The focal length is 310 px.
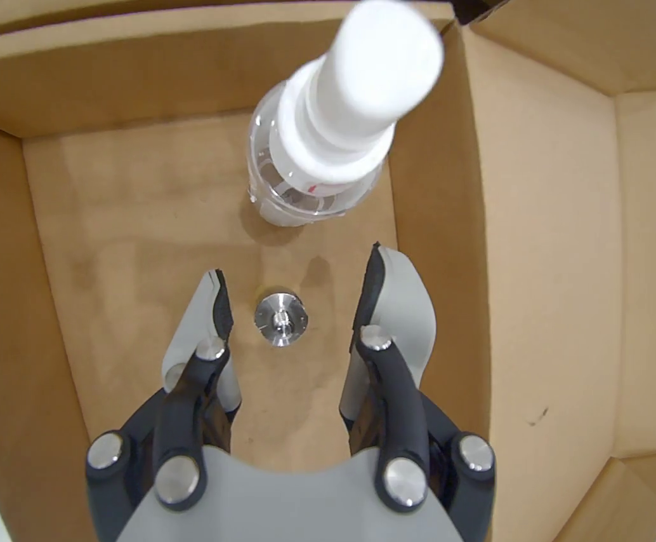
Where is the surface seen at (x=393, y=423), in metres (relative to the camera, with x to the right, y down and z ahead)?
(0.014, 0.034, 0.069)

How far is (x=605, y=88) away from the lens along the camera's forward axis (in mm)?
207

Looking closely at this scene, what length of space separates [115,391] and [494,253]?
0.214 metres

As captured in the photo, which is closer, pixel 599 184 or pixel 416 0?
pixel 416 0

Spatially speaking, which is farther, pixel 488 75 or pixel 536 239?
pixel 536 239

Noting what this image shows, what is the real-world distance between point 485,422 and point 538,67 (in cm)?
18.2

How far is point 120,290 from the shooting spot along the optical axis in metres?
0.161

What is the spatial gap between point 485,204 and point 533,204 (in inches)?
1.73

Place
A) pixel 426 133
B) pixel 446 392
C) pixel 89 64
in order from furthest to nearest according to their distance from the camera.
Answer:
pixel 446 392 → pixel 426 133 → pixel 89 64

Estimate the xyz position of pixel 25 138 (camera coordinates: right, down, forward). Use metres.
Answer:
(-0.160, -0.070, 0.140)

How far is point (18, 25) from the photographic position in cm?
8.9

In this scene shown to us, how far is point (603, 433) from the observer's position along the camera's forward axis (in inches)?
9.73

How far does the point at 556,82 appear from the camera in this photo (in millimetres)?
167

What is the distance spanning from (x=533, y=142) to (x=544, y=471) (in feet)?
0.627

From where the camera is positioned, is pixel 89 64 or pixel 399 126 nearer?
pixel 89 64

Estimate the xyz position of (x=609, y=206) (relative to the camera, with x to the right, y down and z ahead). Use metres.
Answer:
(0.206, -0.047, 0.223)

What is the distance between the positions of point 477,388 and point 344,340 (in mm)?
77

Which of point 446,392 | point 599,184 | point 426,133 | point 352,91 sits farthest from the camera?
point 599,184

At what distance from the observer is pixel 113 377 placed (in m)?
0.164

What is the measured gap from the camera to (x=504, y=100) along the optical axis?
13.6 centimetres

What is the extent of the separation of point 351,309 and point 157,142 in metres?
0.147

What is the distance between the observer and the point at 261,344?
18.2 cm

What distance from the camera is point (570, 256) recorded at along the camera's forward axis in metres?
0.183
